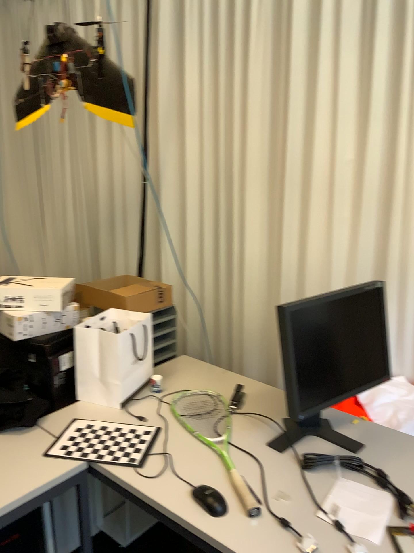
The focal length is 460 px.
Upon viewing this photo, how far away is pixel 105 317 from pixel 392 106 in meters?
1.38

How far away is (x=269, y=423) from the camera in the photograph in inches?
64.6

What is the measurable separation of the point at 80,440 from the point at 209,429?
0.43 meters

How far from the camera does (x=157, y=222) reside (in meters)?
2.44

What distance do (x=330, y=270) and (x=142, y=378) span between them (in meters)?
0.91

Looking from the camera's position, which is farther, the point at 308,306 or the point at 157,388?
the point at 157,388

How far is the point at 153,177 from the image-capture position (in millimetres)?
2443

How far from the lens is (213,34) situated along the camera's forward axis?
2094 millimetres

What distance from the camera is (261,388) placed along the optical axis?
1882 millimetres

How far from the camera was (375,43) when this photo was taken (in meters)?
1.68

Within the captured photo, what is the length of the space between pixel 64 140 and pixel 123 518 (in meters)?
2.17

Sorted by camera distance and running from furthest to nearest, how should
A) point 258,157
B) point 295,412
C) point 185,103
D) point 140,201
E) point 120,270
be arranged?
point 120,270 > point 140,201 > point 185,103 > point 258,157 > point 295,412

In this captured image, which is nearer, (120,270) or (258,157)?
(258,157)

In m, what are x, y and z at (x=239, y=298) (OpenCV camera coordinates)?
(0.16, 0.14, 2.25)

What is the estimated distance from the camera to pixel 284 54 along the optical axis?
189cm

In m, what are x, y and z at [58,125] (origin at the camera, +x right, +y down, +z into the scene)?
(-0.94, -0.92, 2.93)

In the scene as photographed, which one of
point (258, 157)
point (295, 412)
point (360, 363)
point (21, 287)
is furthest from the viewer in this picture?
point (258, 157)

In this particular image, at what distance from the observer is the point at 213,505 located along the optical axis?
4.02ft

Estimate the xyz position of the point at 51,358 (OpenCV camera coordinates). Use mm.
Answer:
(-605, 345, 1800)

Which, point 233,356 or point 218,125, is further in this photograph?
point 233,356

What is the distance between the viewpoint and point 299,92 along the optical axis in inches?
74.1

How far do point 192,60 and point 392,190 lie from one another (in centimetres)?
113

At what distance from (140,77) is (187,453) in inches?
73.7
